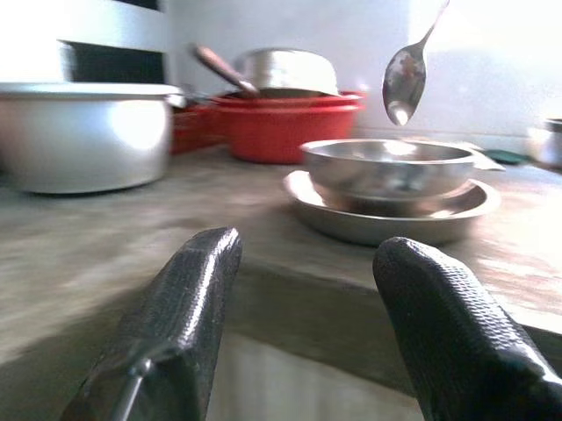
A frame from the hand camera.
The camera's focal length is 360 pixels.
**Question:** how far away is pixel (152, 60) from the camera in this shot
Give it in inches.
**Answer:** 34.2 in.

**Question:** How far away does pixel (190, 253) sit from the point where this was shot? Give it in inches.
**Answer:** 3.1 in.

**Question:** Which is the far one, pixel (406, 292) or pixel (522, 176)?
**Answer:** Pixel (522, 176).

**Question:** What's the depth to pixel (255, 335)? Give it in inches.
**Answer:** 11.4 in.

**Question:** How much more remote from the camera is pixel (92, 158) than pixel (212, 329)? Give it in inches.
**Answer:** 12.8 in.

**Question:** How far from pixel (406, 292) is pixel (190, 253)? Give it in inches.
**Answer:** 2.0 in.

